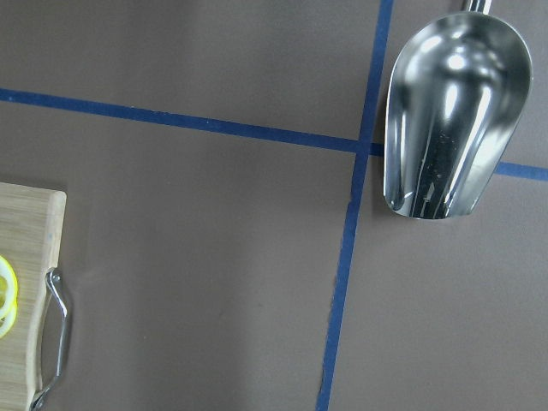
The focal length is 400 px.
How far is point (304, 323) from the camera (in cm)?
32.7
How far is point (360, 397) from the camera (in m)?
0.328
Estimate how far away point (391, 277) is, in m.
0.325
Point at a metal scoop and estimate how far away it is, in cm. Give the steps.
Location: (461, 80)
Edge pixels: (390, 87), (512, 132)
Span in pixels = √((512 − 390)² + (132 − 87)²) = 130 px
Actual span ≈ 9.5 cm
Depth = focal length × actual span ÷ span in pixels = 400 × 9.5 ÷ 130 = 29.2 cm
